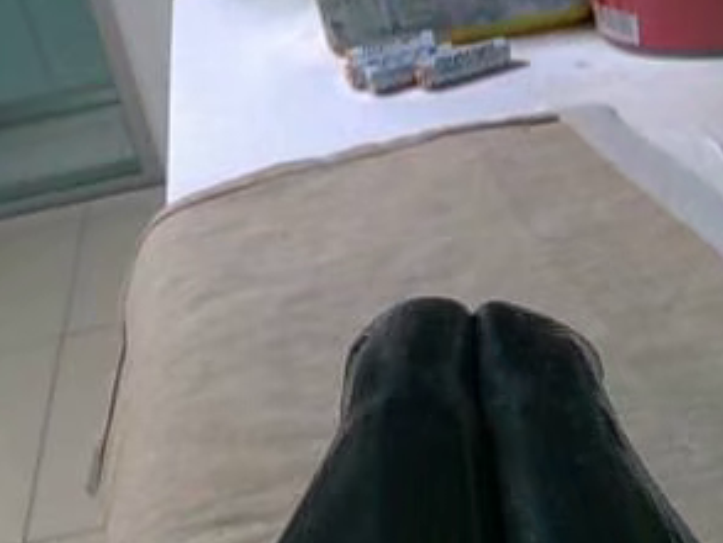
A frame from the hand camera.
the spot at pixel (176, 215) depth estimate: 390 mm
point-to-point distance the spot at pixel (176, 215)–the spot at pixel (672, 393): 212 mm
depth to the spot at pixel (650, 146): 381 mm
